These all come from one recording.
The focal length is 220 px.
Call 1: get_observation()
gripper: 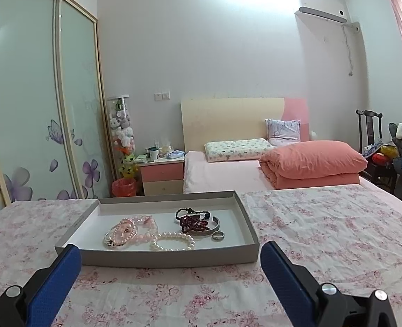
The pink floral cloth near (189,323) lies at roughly 0.19 metres from the camera.
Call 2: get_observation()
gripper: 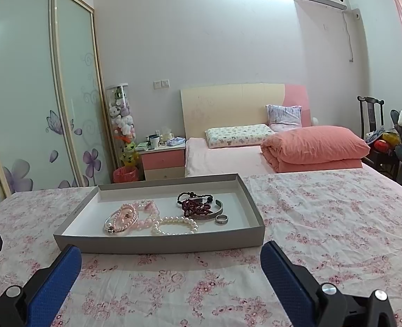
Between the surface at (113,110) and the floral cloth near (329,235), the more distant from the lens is the surface at (113,110).
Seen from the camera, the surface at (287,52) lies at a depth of 2.18 metres.
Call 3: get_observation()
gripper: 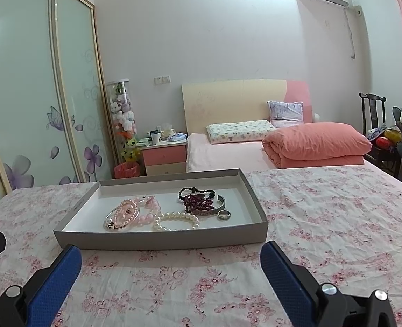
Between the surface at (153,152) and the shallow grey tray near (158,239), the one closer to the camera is the shallow grey tray near (158,239).
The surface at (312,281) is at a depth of 0.07 metres.
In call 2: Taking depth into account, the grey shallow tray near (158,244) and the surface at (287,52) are 2.63 metres apart.
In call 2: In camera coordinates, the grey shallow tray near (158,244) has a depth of 0.27 metres.
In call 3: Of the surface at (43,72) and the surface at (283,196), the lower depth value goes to the surface at (283,196).
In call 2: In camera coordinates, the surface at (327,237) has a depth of 0.28 metres.
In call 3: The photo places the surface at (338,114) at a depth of 2.38 metres.
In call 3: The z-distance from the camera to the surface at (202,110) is 2.29 metres.
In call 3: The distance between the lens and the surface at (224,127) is 2.11 metres.
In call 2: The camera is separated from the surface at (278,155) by 1.36 metres.
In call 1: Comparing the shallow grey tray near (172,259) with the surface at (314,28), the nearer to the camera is the shallow grey tray near (172,259).
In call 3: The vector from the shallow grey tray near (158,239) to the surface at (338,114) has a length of 2.94 metres.
